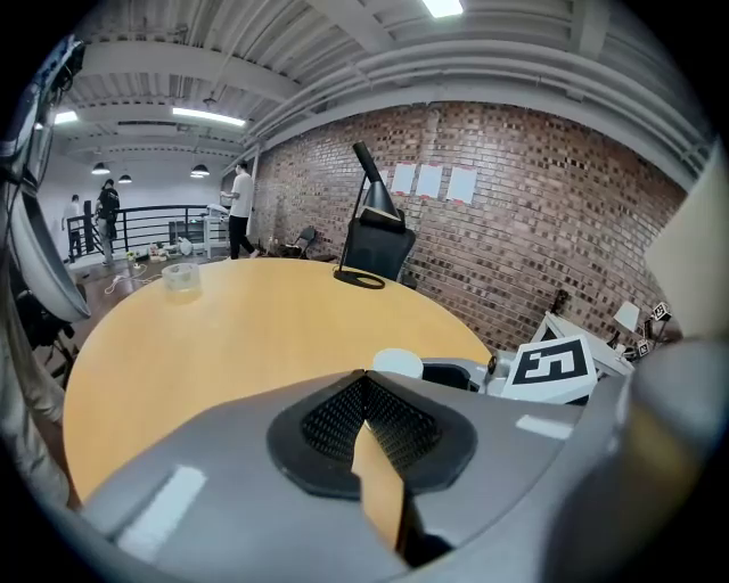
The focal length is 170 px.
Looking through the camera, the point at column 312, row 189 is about 233.7 cm away.
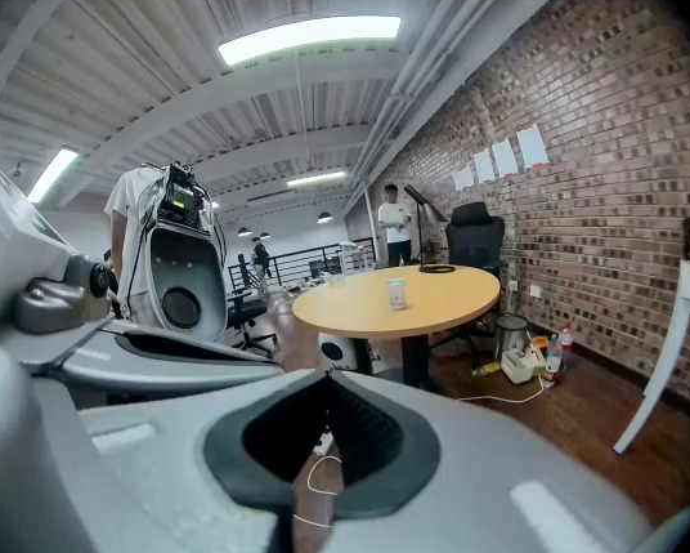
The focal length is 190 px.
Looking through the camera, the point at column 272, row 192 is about 458.3 cm away.
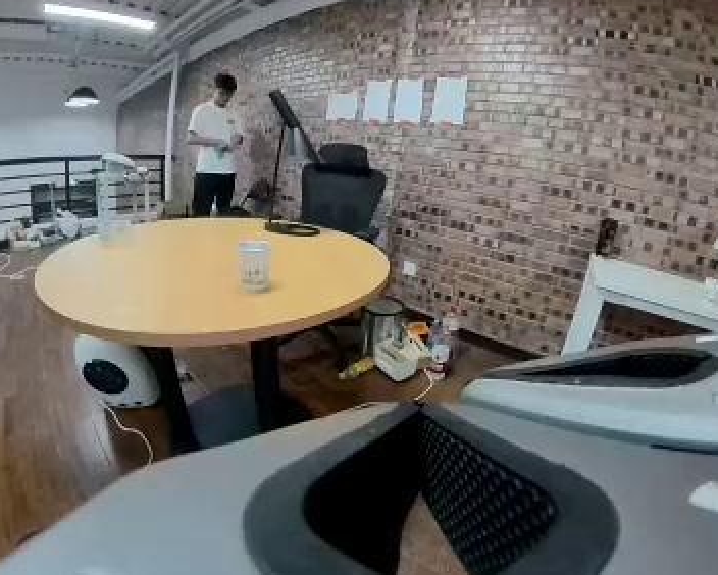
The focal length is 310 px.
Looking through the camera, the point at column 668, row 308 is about 75.8 cm away.
